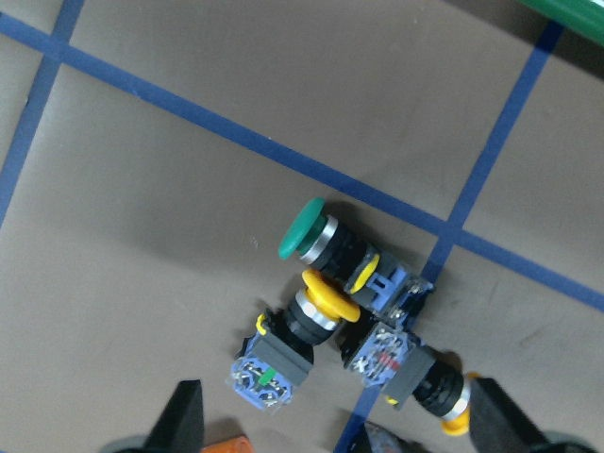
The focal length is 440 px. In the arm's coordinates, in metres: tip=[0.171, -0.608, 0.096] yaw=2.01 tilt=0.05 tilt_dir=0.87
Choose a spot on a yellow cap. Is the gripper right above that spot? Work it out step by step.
Yellow cap: pixel (330, 301)
Going straight down, the gripper lands at: (325, 319)
Error right in the image ≈ 0.003 m
Error up in the image ≈ 0.011 m
Image right, in the arm's axes = (cos(yaw), sin(yaw)) = (cos(2.01), sin(2.01)) = (-0.425, 0.905)
Image up, in the arm's axes = (-sin(yaw), cos(yaw)) = (-0.905, -0.425)
Move = error right · image right + error up · image up = 0.003 · (-0.425, 0.905) + 0.011 · (-0.905, -0.425) = (-0.011, -0.002) m
Target = tip + move = (0.171, -0.608) + (-0.011, -0.002) = (0.160, -0.610) m
Length of the move = √((-0.011)² + (-0.002)²) = 0.011 m
Lined up (within 0.02 m)? 0.011 < 0.02, so yes
